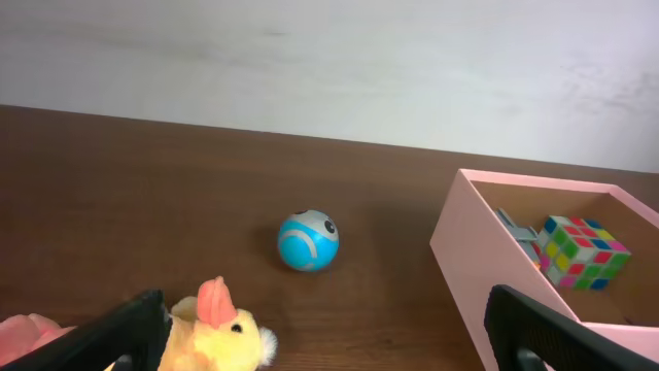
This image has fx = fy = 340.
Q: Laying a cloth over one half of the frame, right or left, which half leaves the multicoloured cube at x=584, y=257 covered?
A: Right
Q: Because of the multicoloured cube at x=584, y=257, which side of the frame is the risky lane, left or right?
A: Right
